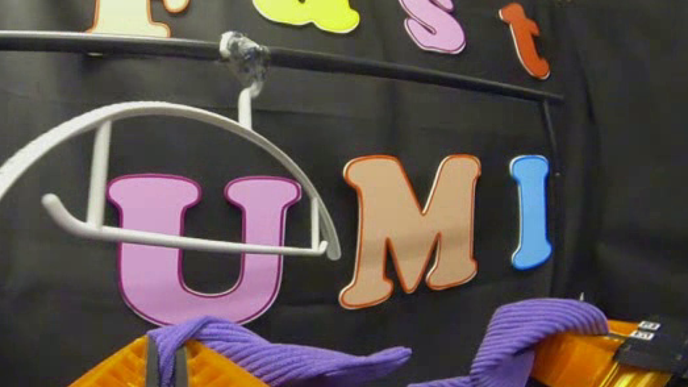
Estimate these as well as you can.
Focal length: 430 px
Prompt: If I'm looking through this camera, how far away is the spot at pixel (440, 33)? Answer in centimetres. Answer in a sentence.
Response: The spot at pixel (440, 33) is at a depth of 90.4 centimetres.

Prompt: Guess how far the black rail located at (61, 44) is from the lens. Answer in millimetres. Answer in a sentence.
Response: In camera coordinates, the black rail located at (61, 44) has a depth of 221 millimetres.

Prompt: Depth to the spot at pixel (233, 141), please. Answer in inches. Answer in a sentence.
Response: The camera sees the spot at pixel (233, 141) at a depth of 25.5 inches.

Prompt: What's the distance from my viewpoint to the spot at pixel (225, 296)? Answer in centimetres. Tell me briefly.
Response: The depth of the spot at pixel (225, 296) is 60.8 centimetres.

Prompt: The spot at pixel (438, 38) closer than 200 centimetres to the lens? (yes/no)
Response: yes

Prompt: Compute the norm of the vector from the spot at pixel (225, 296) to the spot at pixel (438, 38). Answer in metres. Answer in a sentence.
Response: The straight-line distance between the spot at pixel (225, 296) and the spot at pixel (438, 38) is 0.749 metres.

